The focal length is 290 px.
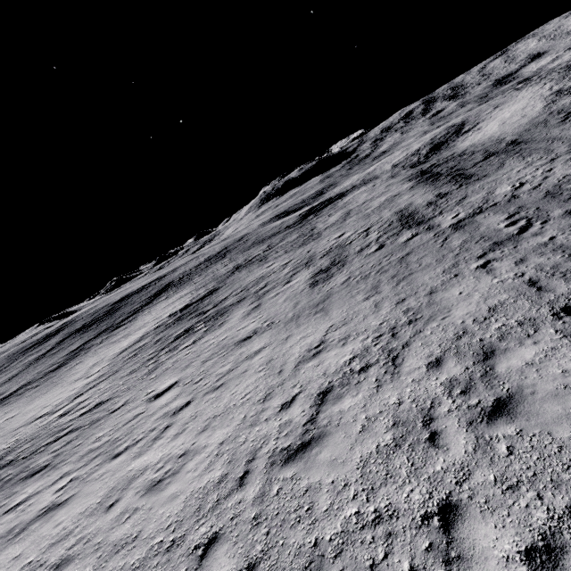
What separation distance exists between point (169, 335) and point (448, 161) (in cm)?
3614

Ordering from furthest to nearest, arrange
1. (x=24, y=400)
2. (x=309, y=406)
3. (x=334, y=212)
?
(x=334, y=212)
(x=24, y=400)
(x=309, y=406)

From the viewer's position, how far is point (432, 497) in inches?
171

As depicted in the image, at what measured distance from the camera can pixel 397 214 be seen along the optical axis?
23922 millimetres

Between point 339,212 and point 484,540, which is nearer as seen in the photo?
point 484,540

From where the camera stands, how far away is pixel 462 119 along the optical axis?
2137 inches

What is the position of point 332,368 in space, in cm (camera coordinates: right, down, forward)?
(147, 262, 896)

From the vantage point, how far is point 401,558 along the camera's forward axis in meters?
3.80

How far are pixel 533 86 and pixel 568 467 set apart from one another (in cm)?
6386

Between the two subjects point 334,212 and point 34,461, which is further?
point 334,212

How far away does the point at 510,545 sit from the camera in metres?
3.48

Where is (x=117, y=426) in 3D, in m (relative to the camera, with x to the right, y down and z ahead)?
(-7.33, 6.13, 12.45)

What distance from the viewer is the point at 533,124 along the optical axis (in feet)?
95.7

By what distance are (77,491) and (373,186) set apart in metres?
45.5

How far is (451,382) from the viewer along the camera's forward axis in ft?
20.9

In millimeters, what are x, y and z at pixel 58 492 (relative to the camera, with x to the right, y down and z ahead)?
(-7555, 6873, 9500)

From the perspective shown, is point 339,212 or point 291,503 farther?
point 339,212

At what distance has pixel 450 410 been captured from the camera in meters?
5.66

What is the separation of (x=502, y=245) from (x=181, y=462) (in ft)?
45.4

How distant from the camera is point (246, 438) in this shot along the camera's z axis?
768 cm

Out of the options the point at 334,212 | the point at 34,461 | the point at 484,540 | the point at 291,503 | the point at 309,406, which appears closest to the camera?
the point at 484,540

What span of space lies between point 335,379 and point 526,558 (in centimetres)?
523

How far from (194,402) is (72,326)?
60500mm
